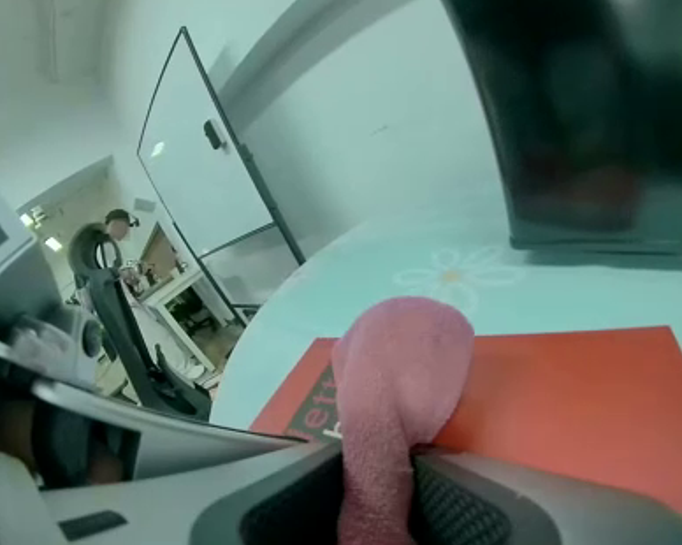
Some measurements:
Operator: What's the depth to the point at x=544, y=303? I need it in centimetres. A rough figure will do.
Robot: 18 cm.
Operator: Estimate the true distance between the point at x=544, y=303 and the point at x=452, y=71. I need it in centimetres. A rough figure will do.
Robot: 76 cm.
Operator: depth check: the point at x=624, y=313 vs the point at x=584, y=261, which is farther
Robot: The point at x=584, y=261.
